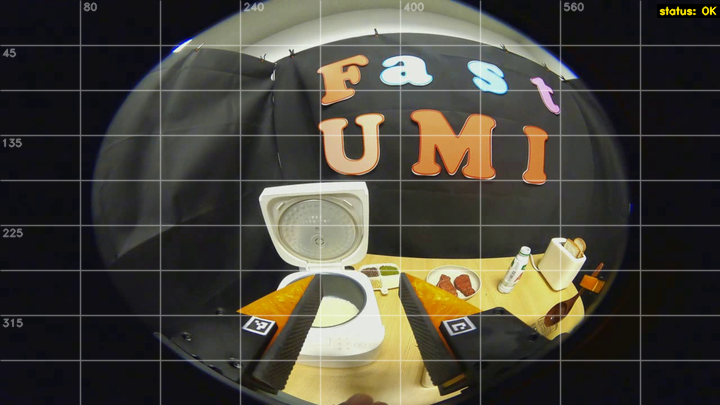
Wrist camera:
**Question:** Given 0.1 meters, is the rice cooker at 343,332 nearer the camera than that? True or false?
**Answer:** false

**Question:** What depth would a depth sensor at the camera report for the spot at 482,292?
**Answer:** 0.408 meters

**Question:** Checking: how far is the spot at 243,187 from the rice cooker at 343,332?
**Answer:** 0.780 meters

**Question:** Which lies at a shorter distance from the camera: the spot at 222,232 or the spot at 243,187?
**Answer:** the spot at 222,232

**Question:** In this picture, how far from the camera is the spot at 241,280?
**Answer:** 0.639 meters

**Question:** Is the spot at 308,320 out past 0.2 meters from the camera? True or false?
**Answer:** false

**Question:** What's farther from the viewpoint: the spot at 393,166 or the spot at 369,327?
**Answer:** the spot at 393,166

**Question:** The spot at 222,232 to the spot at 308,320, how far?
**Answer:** 0.723 meters

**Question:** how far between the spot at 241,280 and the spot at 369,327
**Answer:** 0.714 meters

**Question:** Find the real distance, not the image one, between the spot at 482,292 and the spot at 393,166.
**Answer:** 0.639 meters

